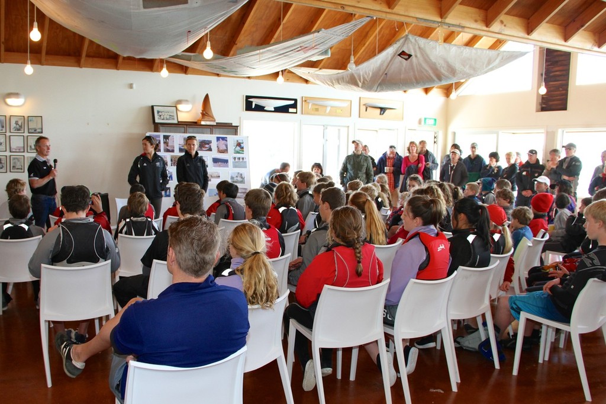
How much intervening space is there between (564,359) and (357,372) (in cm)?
166

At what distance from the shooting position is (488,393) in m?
3.04

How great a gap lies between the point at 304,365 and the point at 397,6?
191 inches

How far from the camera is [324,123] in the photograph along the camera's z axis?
11180 mm

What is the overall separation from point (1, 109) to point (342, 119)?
23.2 ft

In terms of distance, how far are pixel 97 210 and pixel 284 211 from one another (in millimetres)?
1799

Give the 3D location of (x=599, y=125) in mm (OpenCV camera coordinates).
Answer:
(6081, -1573, 9547)

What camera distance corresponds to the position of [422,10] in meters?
6.29

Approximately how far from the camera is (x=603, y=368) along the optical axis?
3467mm

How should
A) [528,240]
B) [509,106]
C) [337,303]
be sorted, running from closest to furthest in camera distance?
[337,303] < [528,240] < [509,106]

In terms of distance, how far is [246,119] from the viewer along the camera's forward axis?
401 inches

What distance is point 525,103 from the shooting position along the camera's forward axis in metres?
10.9

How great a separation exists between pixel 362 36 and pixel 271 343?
883 centimetres

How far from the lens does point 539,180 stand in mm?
6613

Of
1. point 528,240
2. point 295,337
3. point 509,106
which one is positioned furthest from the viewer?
point 509,106

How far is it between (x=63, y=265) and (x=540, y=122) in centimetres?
1046

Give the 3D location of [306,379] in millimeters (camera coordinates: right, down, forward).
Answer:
(25, 1136, 2980)

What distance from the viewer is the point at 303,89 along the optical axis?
10.8m

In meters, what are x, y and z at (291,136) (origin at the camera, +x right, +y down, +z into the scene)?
(-0.27, -1.54, 10.94)

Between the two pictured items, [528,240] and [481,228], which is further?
[528,240]

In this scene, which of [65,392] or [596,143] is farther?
[596,143]

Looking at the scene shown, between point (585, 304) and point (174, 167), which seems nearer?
point (585, 304)

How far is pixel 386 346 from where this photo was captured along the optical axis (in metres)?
3.64
